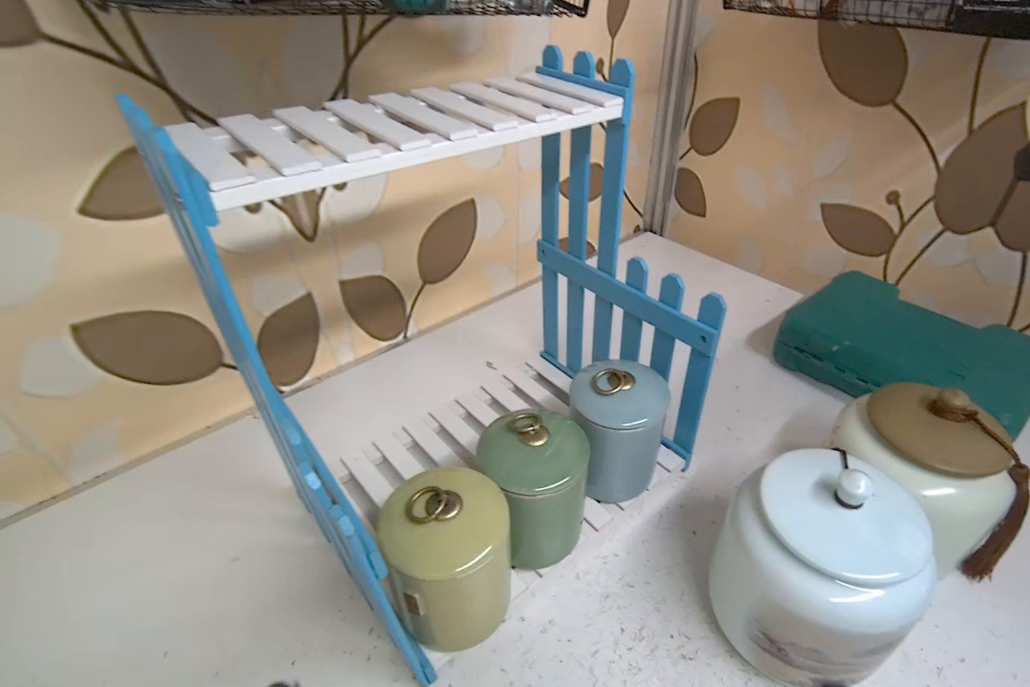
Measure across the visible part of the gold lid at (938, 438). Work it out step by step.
Real span ≈ 5.8 cm
Opposite edges: (933, 470), (946, 389)
Apparent span = √((946 - 933)² + (470 - 389)²) = 82 px
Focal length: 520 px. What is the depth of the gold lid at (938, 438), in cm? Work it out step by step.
Distance from the camera = focal length × real span / apparent span = 520 × 5.8 / 82 = 36.8 cm
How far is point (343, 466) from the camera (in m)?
0.478
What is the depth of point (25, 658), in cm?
35.2
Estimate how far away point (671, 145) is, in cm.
86.7
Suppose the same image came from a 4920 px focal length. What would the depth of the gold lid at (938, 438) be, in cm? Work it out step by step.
Distance from the camera = focal length × real span / apparent span = 4920 × 5.8 / 82 = 348.0 cm
